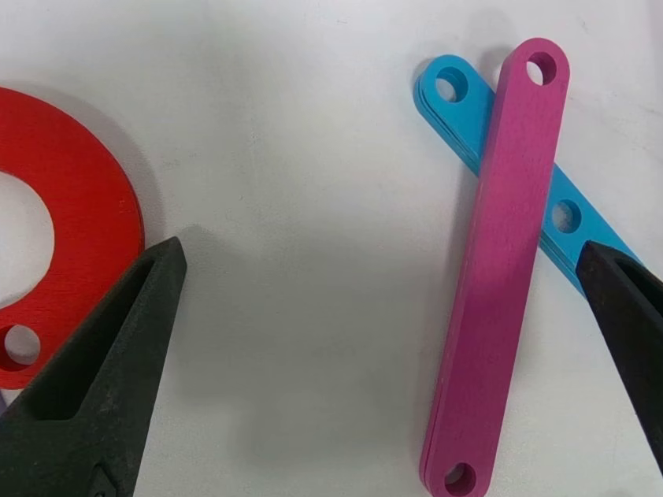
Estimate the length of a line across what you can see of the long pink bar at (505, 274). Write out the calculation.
Physical size ≈ 2.0 cm
Edge pixels: (462, 266), (529, 280)
Size in pixels = √((529 - 462)² + (280 - 266)²) = 68 px
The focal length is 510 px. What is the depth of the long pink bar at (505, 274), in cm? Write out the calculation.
Distance from the camera = focal length · physical size / size in pixels = 510 · 2.0 / 68 = 15.0 cm
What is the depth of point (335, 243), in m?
0.138
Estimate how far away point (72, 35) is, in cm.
12.4
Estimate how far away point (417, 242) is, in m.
0.144
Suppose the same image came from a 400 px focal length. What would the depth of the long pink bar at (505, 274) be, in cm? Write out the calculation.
Distance from the camera = focal length · physical size / size in pixels = 400 · 2.0 / 68 = 11.8 cm
